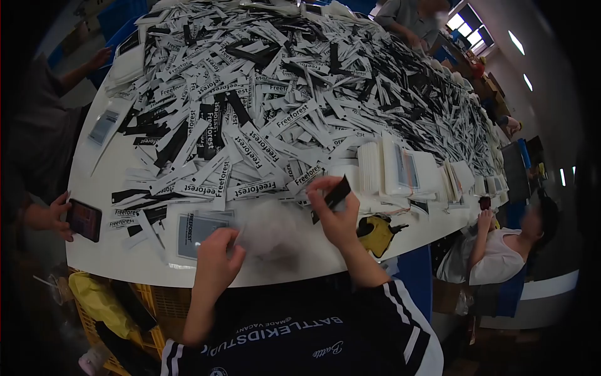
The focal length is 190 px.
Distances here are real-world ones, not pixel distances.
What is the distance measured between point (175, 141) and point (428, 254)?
92.3 cm

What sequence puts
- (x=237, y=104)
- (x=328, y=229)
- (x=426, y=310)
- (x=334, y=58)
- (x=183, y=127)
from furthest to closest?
(x=426, y=310) > (x=334, y=58) > (x=237, y=104) > (x=183, y=127) > (x=328, y=229)

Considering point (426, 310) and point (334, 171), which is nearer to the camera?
point (334, 171)

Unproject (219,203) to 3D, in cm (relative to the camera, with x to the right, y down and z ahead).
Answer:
(-13.8, 2.8, 32.1)

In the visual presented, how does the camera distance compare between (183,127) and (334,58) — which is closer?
(183,127)

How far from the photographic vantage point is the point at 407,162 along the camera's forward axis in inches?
15.30

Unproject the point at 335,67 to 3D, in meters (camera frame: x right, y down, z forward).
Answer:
(0.108, -0.338, 0.458)

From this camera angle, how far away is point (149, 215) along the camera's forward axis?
311mm

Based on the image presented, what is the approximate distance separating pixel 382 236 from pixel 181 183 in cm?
47.5

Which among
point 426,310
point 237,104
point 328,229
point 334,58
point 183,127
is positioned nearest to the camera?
point 328,229

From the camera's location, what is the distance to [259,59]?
1.284 feet

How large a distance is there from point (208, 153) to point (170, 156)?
3.41 inches

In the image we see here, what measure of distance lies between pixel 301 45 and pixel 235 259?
0.544 m

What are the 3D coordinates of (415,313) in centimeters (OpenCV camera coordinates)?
(19.8, 21.0, 22.3)

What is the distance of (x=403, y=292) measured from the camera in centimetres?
29.0

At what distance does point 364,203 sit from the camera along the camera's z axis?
41.0 cm

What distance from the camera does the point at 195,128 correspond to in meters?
0.338

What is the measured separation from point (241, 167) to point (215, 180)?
0.194 ft

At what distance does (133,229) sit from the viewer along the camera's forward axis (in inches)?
11.22

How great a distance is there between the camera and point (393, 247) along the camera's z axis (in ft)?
1.652

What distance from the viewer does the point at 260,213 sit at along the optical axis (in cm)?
35.8

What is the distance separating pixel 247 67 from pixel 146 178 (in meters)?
0.342

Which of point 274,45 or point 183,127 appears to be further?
point 274,45
